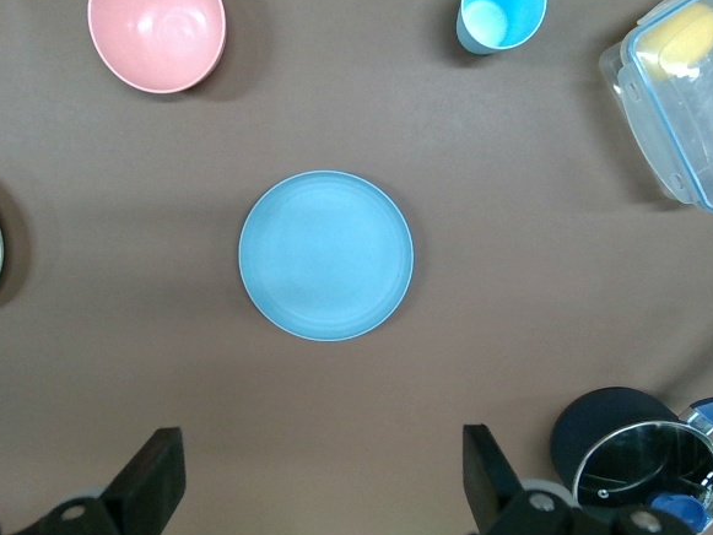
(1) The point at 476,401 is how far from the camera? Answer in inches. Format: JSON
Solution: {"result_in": 23.9}
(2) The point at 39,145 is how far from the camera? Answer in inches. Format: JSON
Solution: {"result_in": 21.5}
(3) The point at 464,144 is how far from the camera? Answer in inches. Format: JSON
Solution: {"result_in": 21.2}
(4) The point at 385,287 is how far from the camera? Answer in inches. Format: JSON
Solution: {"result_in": 22.5}
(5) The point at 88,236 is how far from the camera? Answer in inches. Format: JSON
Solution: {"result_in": 22.4}
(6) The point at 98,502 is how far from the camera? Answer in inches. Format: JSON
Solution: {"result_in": 4.4}
